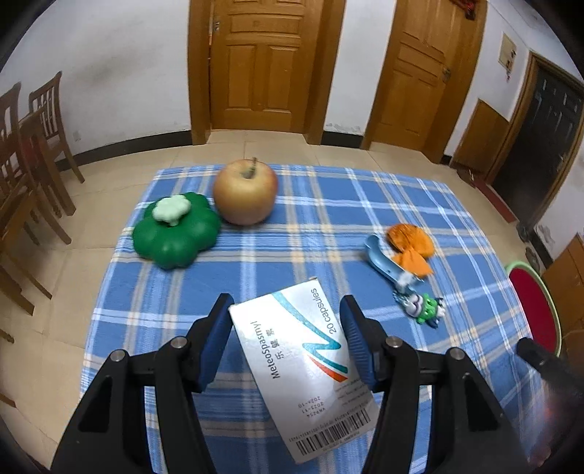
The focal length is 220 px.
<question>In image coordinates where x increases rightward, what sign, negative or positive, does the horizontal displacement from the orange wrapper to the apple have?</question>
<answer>Negative</answer>
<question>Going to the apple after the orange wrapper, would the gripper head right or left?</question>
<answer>Left</answer>
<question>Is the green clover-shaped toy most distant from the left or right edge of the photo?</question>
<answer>Right</answer>
